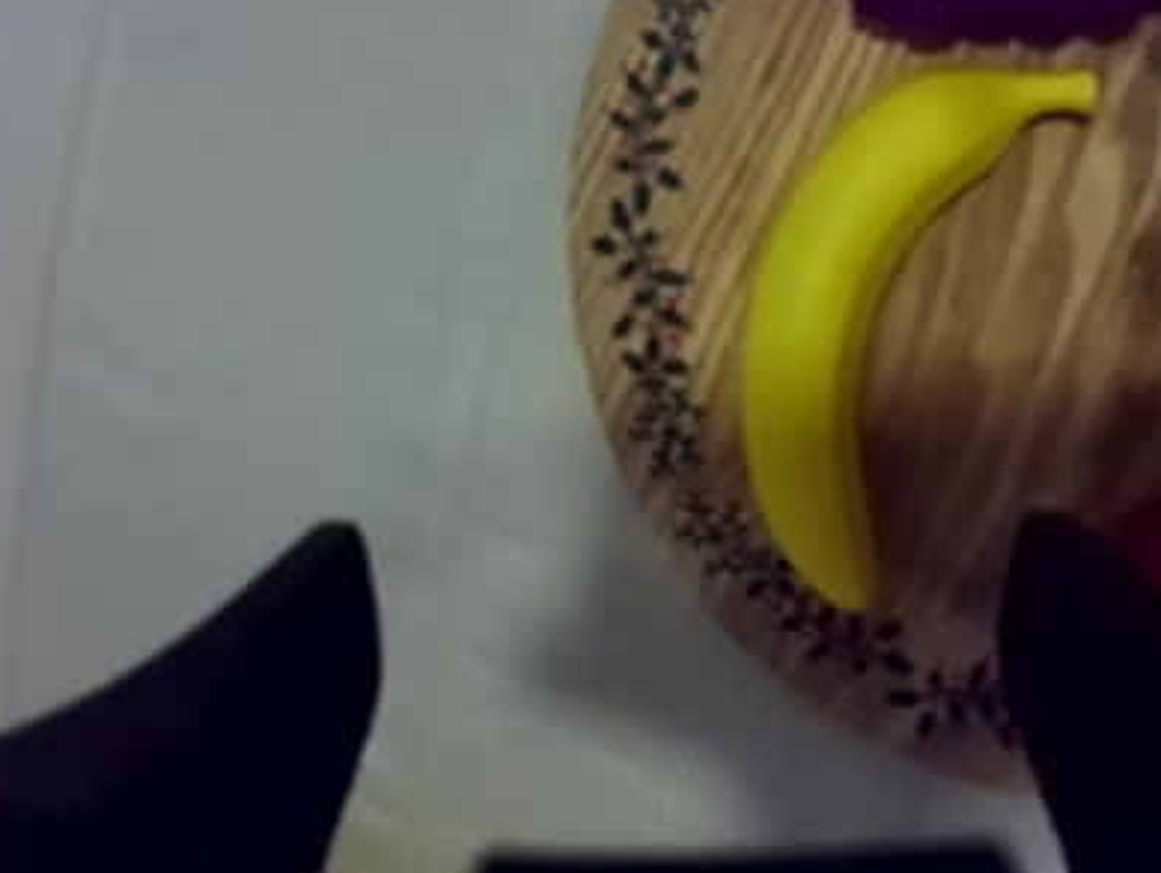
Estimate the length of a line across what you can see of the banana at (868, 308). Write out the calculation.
Real span ≈ 13.5 cm
Edges: (769, 529), (976, 70)
Apparent span = √((976 - 769)² + (529 - 70)²) = 504 px
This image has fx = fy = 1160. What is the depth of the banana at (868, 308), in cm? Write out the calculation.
Distance = focal length × real span / apparent span = 1160 × 13.5 / 504 = 31.1 cm
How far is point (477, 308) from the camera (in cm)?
36.4
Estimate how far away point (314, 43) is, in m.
0.380
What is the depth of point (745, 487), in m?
0.331
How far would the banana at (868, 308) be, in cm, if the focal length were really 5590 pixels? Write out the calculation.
Distance = focal length × real span / apparent span = 5590 × 13.5 / 504 = 149.7 cm
